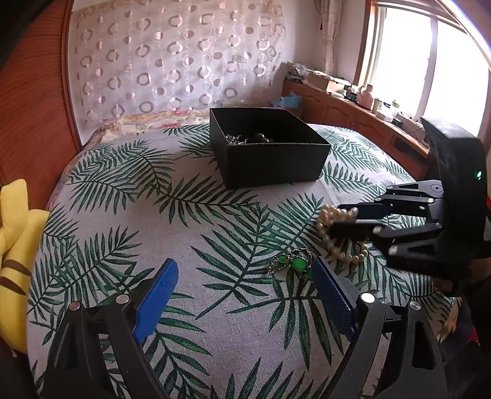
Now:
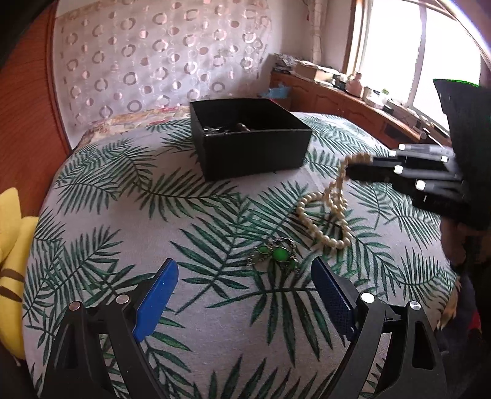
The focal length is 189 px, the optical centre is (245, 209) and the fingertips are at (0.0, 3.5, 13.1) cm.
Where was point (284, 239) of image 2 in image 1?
[302, 250]
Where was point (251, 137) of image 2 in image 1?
[272, 148]
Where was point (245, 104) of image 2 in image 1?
[265, 115]
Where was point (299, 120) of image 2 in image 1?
[318, 134]
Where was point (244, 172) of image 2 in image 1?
[263, 182]
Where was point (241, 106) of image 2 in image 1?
[260, 116]
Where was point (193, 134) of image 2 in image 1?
[212, 140]
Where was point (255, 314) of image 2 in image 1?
[274, 320]
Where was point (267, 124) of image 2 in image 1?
[285, 135]
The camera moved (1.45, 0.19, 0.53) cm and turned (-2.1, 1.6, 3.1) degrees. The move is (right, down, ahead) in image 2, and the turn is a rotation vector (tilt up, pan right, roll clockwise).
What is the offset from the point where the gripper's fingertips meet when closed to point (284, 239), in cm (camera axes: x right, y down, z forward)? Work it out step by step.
Same point in image 1: (302, 250)
Lens distortion: too large to triangulate
Depth ~ 16.1 cm
Right of the camera ~ 3.4 cm
Down from the camera ~ 2.7 cm
From the fingertips = (right, down, depth) - fingertips = (3.4, 2.7, 16.1) - (0.0, 3.5, 13.1) = (3.4, -0.8, 3.0) cm
Between the fingers? no
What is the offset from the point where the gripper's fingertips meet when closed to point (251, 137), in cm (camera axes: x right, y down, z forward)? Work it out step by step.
Same point in image 1: (272, 148)
Lens distortion: too large to triangulate
Depth ~ 17.7 cm
Right of the camera ~ 0.6 cm
Down from the camera ~ -7.1 cm
From the fingertips = (right, down, depth) - fingertips = (0.6, -7.1, 17.7) - (0.0, 3.5, 13.1) = (0.6, -10.6, 4.6) cm
Between the fingers? no
